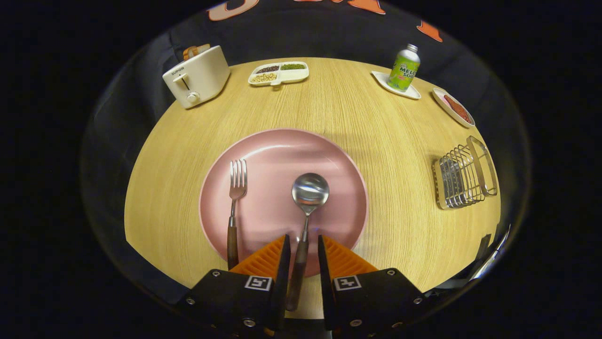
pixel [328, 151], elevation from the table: 0.02m
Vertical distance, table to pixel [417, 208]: 0.00m
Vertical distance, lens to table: 0.19m
